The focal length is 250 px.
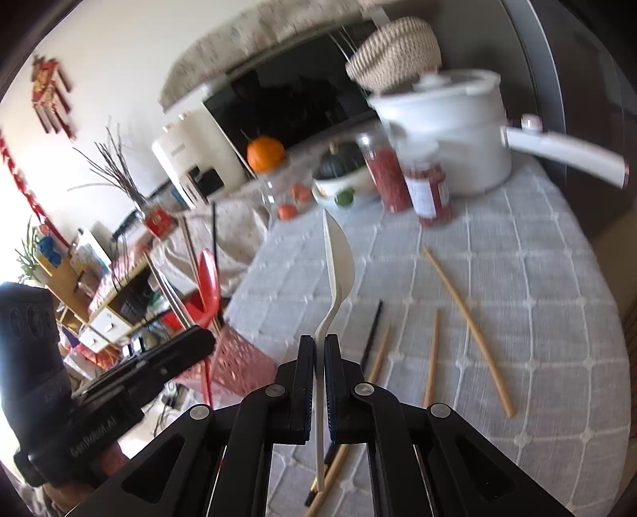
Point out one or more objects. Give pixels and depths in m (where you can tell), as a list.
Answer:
- grey quilted tablecloth [518,278]: 0.210 m
- white plastic spoon [339,258]

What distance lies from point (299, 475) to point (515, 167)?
55.5 cm

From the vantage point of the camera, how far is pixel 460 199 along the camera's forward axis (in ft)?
1.071

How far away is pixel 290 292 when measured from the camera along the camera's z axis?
0.381 meters

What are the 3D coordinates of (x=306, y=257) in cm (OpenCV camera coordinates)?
(-2.3, -3.8, 42.1)

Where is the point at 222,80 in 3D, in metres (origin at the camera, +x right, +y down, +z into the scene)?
(-0.219, -0.448, 0.381)

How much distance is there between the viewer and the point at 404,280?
0.965ft

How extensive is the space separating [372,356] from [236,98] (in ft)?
1.903

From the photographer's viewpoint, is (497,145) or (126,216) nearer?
(497,145)

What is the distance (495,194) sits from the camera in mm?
296

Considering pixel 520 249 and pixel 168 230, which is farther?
pixel 168 230

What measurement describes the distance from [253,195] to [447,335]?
22.55 inches

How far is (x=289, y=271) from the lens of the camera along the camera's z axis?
418 mm

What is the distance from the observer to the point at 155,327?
1.063m

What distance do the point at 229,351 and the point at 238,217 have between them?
48.3cm

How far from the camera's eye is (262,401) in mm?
73

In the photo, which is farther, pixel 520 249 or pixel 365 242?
pixel 365 242

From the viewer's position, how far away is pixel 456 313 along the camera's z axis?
231mm
